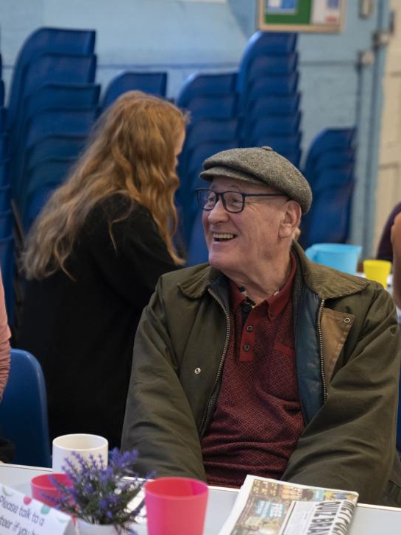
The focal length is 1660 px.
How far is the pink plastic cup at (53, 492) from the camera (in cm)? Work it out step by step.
Edges: (30, 484), (70, 484)
Actual size ≈ 5.5 cm
Apparent size = 70 - 30 = 40 px
Distance = focal length × actual size / apparent size = 1660 × 5.5 / 40 = 228.2 cm
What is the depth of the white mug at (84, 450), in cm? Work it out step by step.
Edges: (51, 454), (108, 451)
Actual size ≈ 8.3 cm
Apparent size = √((108 - 51)² + (454 - 451)²) = 57 px
Distance = focal length × actual size / apparent size = 1660 × 8.3 / 57 = 241.7 cm
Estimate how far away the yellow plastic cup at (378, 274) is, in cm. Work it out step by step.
Edges: (385, 260), (385, 288)
Actual size ≈ 6.6 cm
Apparent size = 288 - 260 = 28 px
Distance = focal length × actual size / apparent size = 1660 × 6.6 / 28 = 391.3 cm
